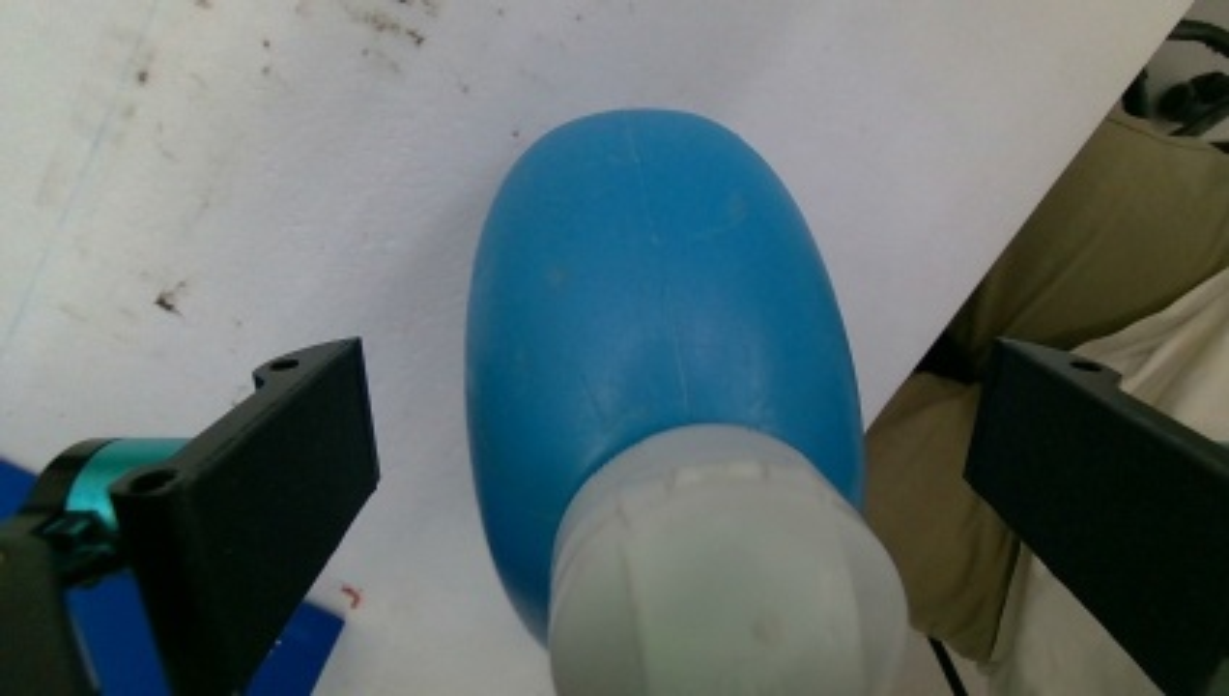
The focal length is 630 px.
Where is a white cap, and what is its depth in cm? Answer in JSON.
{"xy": [728, 593], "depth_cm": 5.1}
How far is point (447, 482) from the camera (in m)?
0.253
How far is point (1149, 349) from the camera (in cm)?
36.6
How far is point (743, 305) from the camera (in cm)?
7.3
